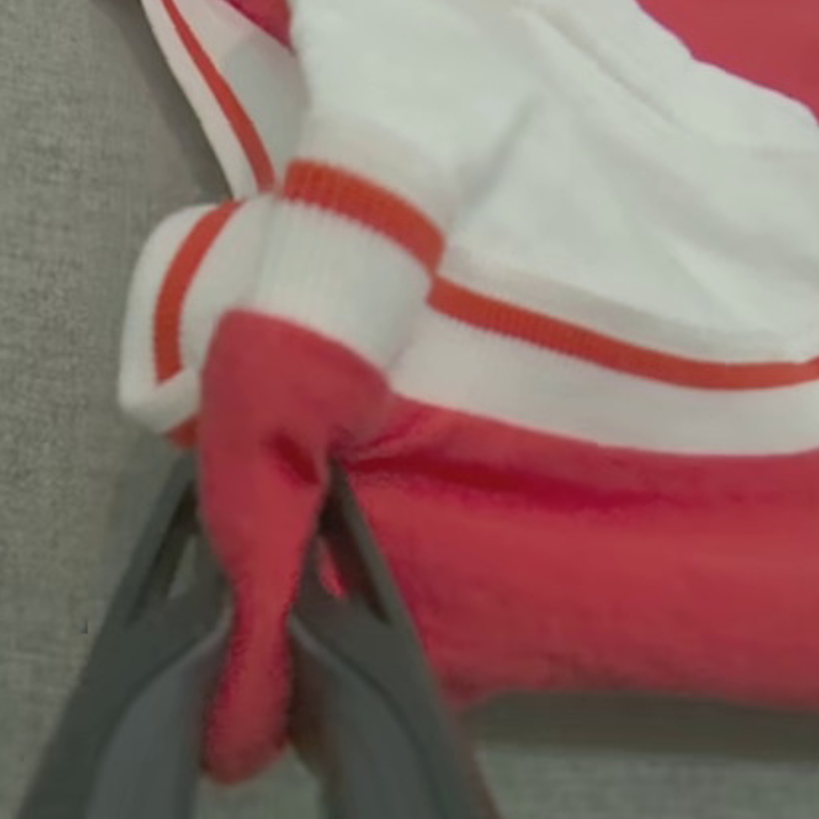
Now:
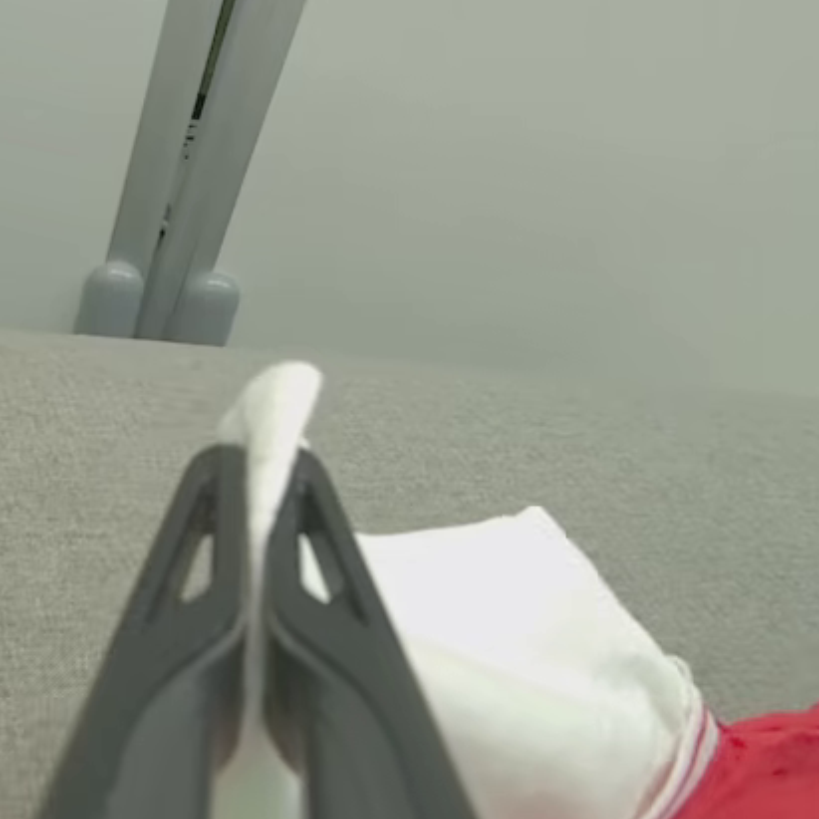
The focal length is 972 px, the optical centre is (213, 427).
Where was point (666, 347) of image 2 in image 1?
out of view
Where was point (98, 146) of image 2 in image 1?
out of view
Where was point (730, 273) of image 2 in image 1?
out of view
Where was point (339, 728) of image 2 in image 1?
on the gripper
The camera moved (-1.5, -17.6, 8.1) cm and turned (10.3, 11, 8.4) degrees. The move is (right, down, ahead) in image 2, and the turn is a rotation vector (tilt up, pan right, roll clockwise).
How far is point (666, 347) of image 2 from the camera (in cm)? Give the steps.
In image 1: out of view, so can't triangulate
Estimated depth ≈ 83.9 cm
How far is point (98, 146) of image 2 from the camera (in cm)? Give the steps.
In image 1: out of view, so can't triangulate
Estimated depth ≈ 59.1 cm
